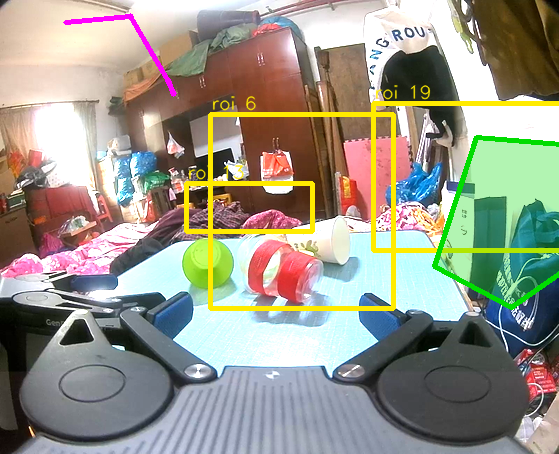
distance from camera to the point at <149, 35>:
252 centimeters
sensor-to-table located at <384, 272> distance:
33 centimeters
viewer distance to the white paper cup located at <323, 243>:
35 centimeters
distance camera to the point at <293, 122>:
239 centimeters
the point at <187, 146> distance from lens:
332 centimeters
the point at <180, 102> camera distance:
280 centimeters
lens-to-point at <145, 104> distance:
301 centimeters
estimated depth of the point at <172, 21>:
236 centimeters
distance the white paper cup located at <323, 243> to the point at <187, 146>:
347 centimeters
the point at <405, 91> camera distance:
104 centimeters
